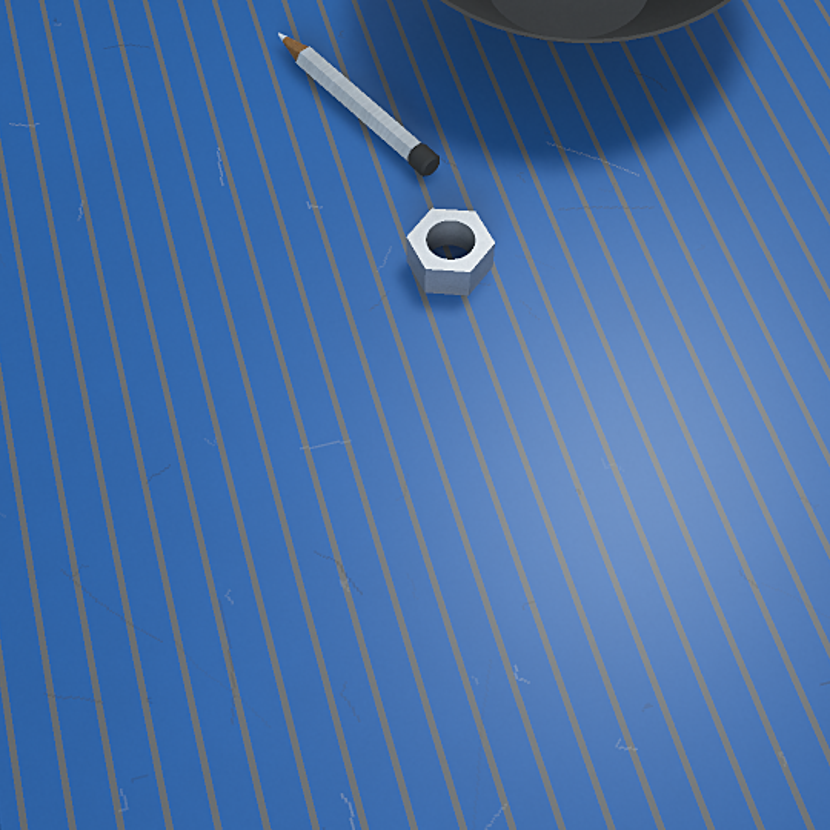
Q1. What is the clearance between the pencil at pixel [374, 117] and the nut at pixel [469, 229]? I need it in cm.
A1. 2.4 cm

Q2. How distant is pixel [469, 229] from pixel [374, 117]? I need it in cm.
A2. 6.3 cm

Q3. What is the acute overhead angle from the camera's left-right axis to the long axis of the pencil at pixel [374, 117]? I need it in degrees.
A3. 49 deg

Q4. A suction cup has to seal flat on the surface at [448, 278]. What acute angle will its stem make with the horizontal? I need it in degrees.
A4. 1 deg

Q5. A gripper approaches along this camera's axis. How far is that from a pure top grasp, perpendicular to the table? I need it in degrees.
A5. 31 deg

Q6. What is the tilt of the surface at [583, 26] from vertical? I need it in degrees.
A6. 90 deg

